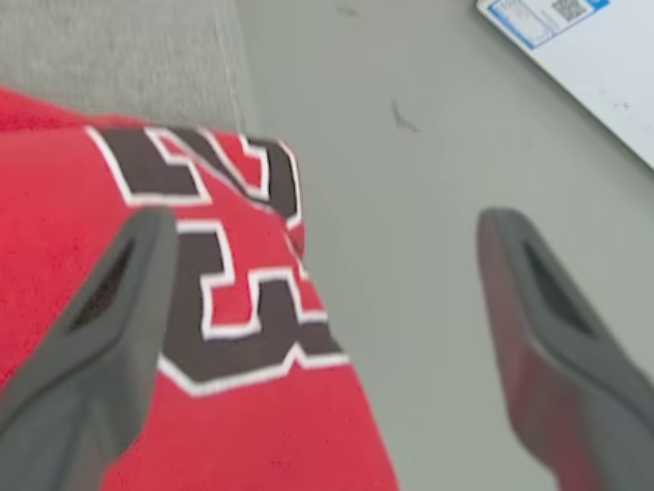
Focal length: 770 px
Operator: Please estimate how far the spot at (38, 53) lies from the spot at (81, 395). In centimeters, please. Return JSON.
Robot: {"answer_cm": 17}
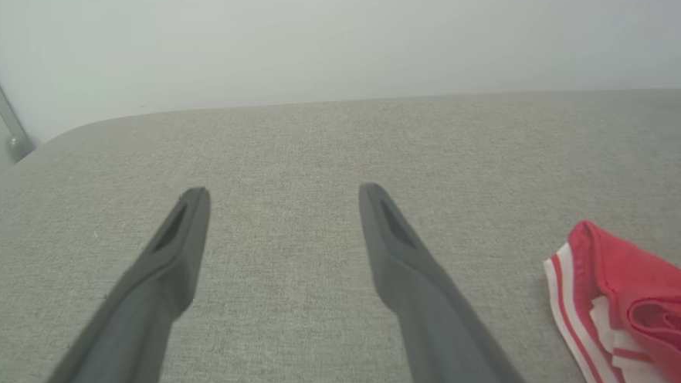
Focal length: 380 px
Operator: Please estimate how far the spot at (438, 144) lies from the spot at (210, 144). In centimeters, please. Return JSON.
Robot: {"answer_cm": 23}
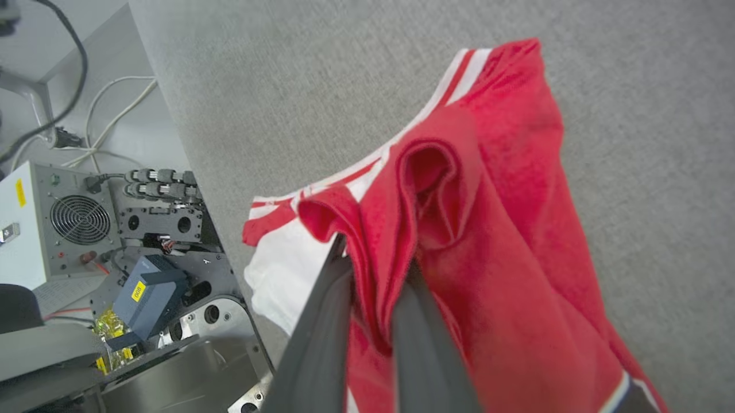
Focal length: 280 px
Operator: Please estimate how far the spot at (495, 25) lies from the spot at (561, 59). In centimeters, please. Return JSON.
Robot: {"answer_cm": 4}
